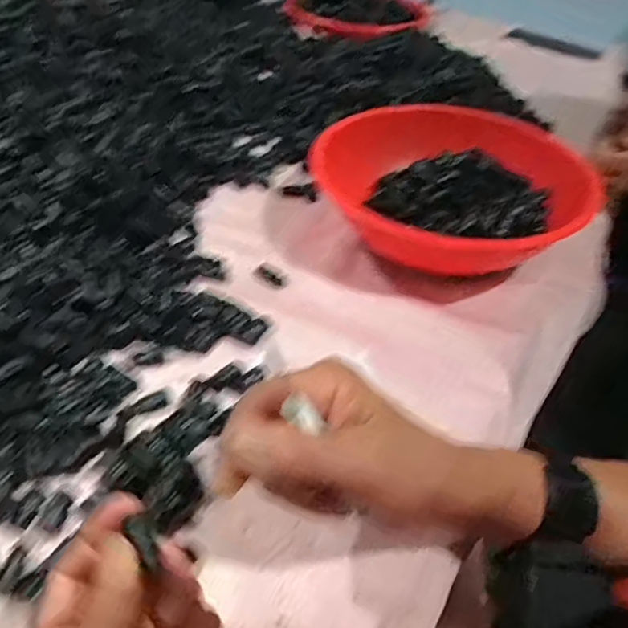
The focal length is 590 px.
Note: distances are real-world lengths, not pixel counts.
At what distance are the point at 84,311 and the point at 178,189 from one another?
0.639ft

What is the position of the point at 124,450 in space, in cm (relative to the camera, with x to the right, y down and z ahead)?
(-12.0, 8.6, 37.1)

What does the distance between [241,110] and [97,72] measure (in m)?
0.169

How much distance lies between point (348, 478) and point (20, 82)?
23.01 inches

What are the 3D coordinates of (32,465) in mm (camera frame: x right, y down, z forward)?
(-171, 92, 359)

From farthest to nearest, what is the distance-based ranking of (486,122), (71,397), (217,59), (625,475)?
(217,59) > (486,122) > (71,397) > (625,475)

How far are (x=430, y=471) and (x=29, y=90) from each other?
1.897 feet

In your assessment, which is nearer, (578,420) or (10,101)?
(10,101)

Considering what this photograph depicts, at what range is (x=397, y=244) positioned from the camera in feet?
1.562

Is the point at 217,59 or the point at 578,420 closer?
the point at 578,420

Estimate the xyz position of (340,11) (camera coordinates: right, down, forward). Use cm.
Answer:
(4.5, -51.9, 101.1)

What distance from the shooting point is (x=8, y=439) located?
14.56 inches

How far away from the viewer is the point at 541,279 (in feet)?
1.680

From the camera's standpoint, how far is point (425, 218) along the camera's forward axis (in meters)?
0.539

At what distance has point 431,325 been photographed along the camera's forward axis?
1.540 ft

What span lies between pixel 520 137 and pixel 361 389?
432 millimetres

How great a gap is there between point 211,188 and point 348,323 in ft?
0.768

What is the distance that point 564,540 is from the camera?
32.6 cm

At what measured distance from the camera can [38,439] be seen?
1.216 feet

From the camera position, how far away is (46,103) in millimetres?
597

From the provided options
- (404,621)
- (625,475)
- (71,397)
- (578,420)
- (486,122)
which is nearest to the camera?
(404,621)

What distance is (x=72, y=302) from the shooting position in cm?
43.5

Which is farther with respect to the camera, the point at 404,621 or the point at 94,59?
the point at 94,59
